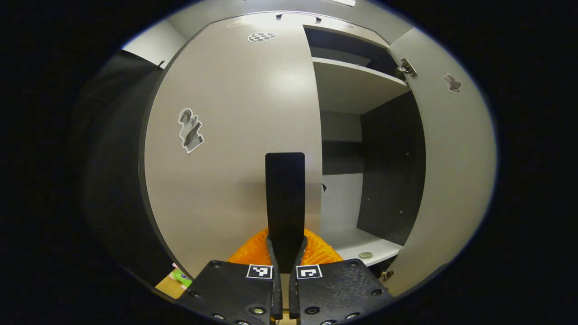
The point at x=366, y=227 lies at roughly forty centimetres from the camera.
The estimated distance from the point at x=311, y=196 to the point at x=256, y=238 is eight centimetres.
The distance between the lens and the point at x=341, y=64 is eighteen centimetres.
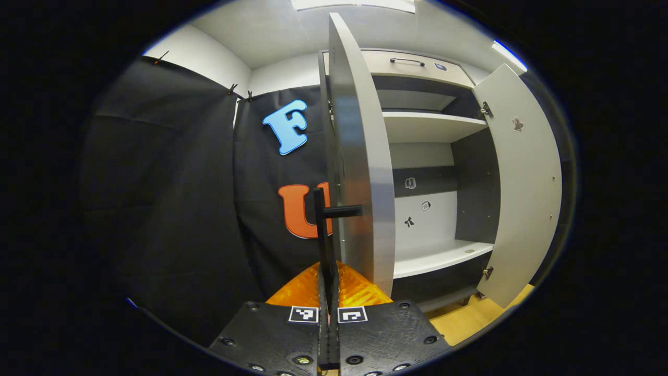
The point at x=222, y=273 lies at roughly fifty-seven centimetres from the camera.
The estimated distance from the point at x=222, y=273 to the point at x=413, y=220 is eighty-eight centimetres.
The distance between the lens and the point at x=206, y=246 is fifty-four centimetres.
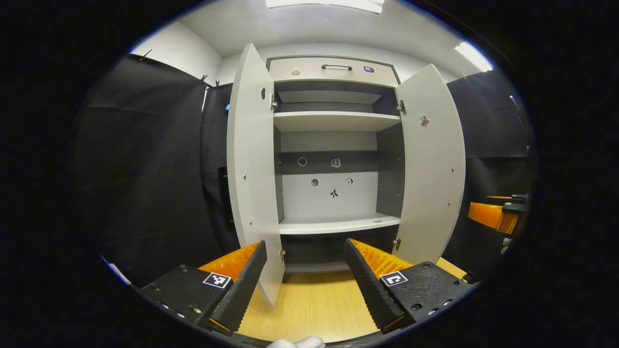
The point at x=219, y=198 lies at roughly eighty-seven centimetres from the camera.
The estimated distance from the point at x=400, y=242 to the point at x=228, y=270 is sixty centimetres.
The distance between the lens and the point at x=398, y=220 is forty-nine centimetres.
